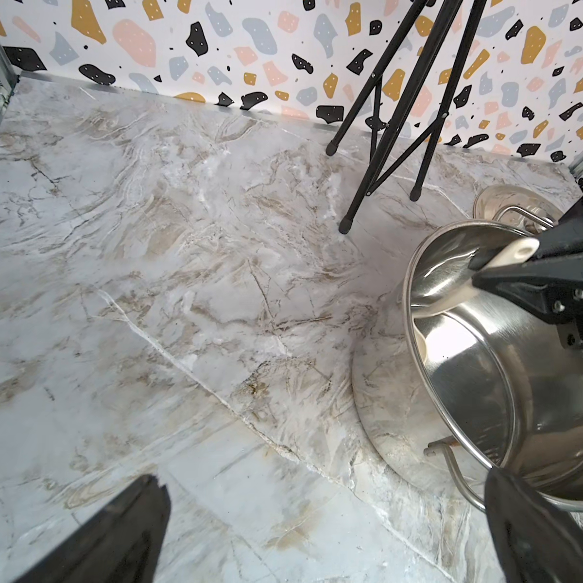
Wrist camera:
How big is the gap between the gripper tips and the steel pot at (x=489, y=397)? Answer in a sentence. The straight-line distance between the gripper tips and the steel pot at (x=489, y=397) is 43.1 cm.
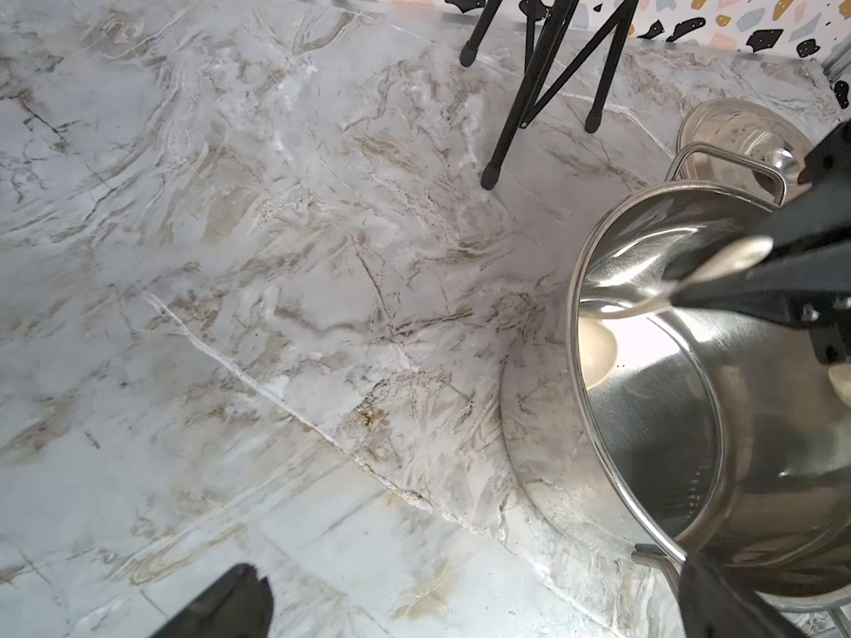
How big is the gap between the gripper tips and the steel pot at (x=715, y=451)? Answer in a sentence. The straight-line distance between the gripper tips and the steel pot is 42.3 cm.
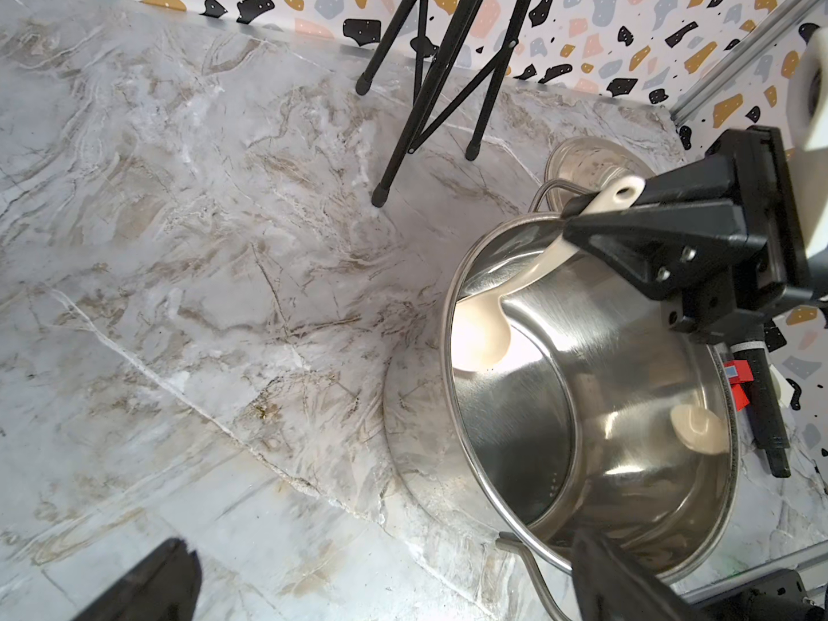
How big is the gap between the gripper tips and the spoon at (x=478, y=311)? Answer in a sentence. The straight-line distance between the gripper tips and the spoon at (x=478, y=311) is 26.9 cm.
